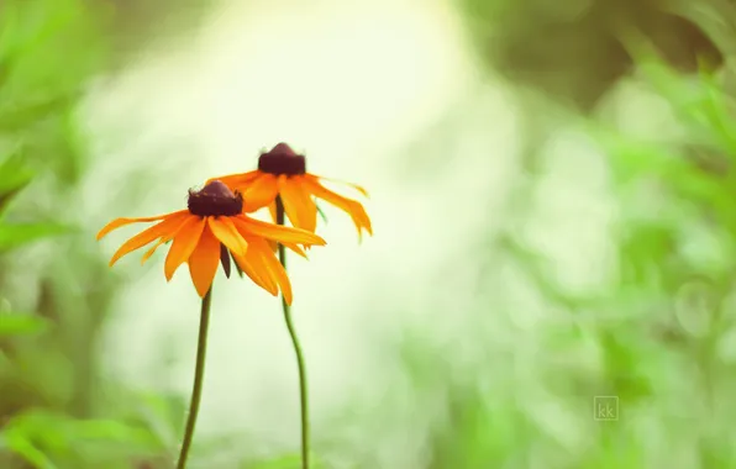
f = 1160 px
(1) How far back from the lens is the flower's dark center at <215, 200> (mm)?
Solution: ~360 mm
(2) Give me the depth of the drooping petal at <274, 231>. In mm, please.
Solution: ~361 mm
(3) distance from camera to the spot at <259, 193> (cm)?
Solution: ~39.1 cm
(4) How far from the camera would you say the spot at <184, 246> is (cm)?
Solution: ~35.3 cm
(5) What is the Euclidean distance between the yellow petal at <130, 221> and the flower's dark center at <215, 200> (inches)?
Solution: ~1.2 in
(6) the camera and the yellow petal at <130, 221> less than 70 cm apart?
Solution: yes
